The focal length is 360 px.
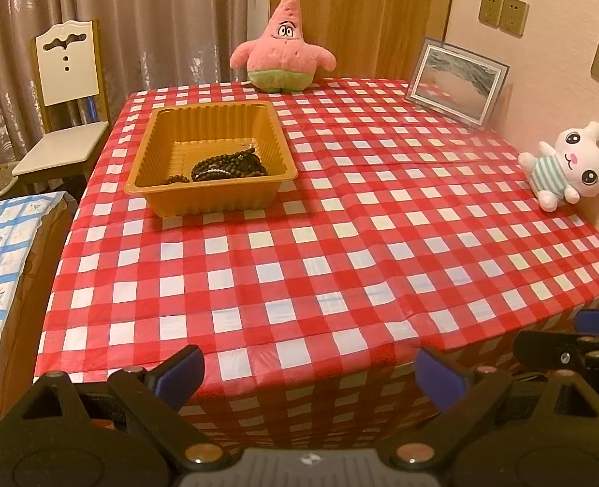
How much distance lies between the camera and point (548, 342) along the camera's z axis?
141mm

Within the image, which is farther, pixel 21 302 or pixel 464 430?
pixel 21 302

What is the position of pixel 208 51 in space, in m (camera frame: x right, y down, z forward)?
(-0.431, -0.902, 1.485)

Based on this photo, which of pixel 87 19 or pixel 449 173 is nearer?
pixel 449 173

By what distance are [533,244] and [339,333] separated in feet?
1.109

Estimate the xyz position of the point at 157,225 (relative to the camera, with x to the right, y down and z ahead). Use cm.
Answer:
(-18.3, -2.4, 44.2)

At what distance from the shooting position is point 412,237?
0.448 meters

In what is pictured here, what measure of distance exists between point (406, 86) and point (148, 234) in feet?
2.599

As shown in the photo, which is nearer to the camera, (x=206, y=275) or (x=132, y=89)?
(x=206, y=275)

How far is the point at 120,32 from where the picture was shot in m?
1.318

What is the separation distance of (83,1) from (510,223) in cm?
180.4

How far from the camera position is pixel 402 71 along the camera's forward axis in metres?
0.929

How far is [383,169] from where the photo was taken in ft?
1.865

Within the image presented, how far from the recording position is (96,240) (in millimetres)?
413

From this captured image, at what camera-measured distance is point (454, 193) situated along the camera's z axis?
0.532 metres

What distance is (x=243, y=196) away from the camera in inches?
17.51

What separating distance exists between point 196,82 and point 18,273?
4.059 ft
